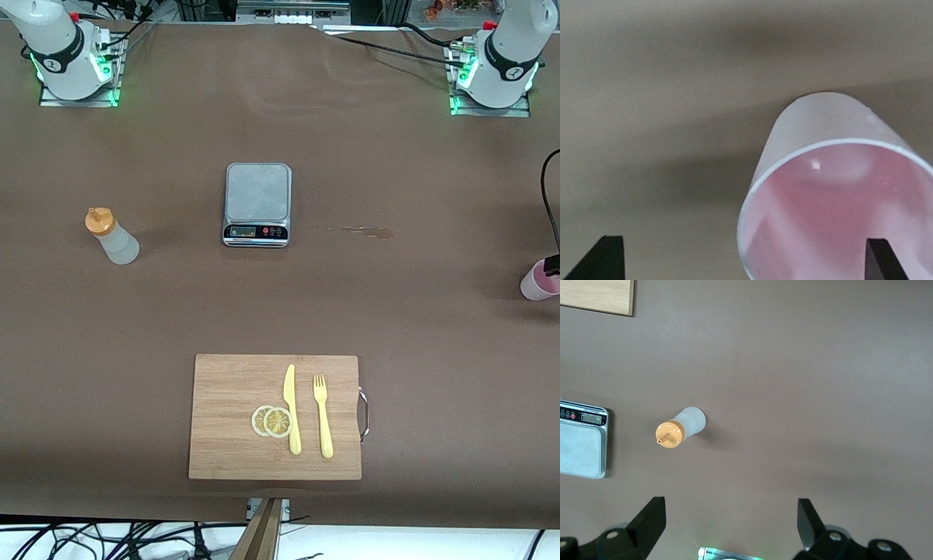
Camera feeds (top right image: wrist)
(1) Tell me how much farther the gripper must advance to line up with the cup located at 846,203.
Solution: approx. 1.9 inches
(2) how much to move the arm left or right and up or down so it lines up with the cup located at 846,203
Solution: right 1.9 inches; up 0.0 inches
